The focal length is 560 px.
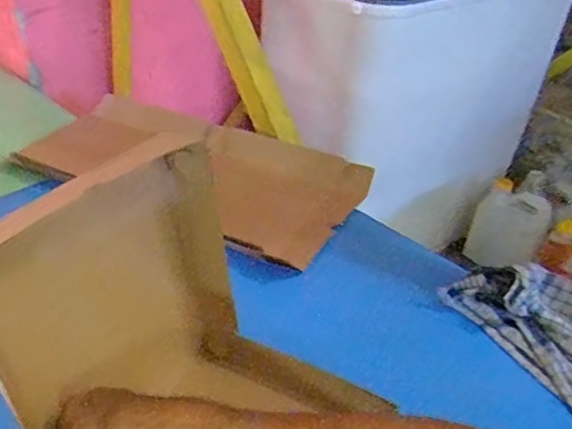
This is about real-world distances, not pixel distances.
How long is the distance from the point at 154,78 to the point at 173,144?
1.017 meters

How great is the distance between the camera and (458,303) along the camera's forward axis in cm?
70.3

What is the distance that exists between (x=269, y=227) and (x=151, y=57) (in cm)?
66.1

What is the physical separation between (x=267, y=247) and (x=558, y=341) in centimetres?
46.9

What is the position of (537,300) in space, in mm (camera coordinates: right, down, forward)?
(294, 105, 702)

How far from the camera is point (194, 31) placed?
1.284 meters

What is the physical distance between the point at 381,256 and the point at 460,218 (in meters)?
1.067

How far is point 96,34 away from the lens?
52.48 inches

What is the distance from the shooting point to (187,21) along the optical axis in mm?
1272

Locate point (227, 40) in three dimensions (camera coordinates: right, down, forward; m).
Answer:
(-0.110, -0.307, 1.011)

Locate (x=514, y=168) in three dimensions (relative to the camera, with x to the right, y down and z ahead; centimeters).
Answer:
(73.9, -14.3, 196.7)

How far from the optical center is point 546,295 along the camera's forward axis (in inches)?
27.72

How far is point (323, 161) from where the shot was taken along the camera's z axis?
951 millimetres

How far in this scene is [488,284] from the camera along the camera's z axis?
0.687 m

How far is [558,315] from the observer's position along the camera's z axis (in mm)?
682

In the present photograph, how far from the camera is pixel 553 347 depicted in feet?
2.142
